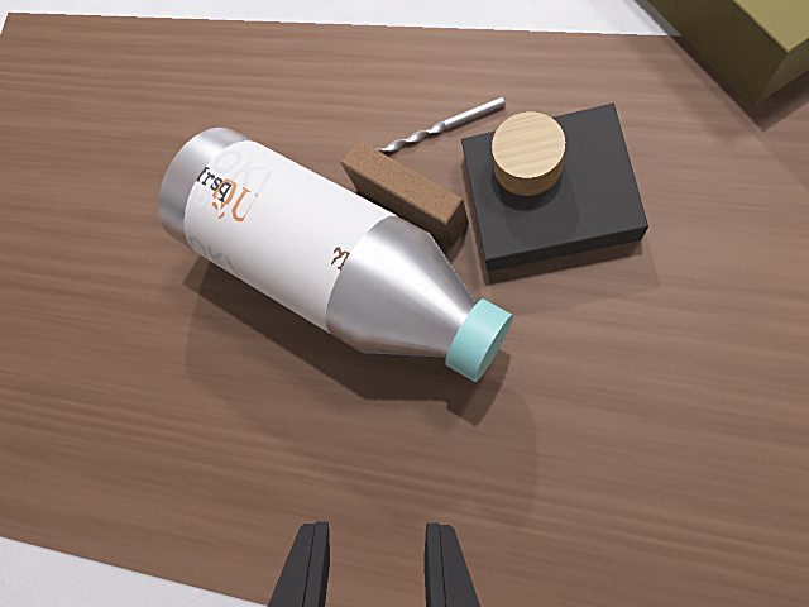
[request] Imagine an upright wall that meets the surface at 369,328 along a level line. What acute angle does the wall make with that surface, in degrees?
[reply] Approximately 38°.
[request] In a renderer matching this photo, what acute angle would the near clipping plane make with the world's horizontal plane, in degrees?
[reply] Approximately 17°.
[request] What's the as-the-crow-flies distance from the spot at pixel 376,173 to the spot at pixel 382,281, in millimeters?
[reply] Approximately 62 millimetres.
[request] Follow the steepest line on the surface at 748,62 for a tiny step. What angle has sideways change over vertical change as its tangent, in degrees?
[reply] Approximately 0°.
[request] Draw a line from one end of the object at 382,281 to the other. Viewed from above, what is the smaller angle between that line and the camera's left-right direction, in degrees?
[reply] Approximately 32°.
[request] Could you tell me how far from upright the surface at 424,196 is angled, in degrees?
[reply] Approximately 90°.
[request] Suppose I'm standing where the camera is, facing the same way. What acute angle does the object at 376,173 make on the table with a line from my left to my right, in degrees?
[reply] Approximately 35°.
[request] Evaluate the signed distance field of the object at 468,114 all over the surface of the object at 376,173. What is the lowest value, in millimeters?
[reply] Approximately 4 millimetres.
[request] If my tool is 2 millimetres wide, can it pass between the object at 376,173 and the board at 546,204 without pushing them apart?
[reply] Yes.
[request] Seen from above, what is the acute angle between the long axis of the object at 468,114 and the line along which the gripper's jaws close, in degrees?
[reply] Approximately 20°.
